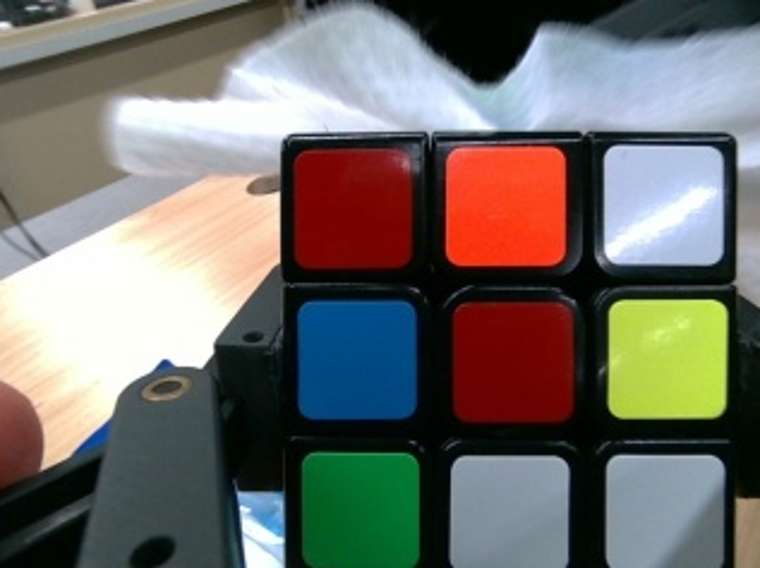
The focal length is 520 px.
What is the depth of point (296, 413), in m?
0.072
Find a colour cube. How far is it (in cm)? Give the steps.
Location: (509, 262)
Opposite edges: (284, 349), (732, 349)
Span in the image = 732 - 284 = 448 px
True span ≈ 6.1 cm
Depth = focal length · true span / span in the image = 520 · 6.1 / 448 = 7.1 cm
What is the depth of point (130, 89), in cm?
138.3
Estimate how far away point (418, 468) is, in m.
0.071
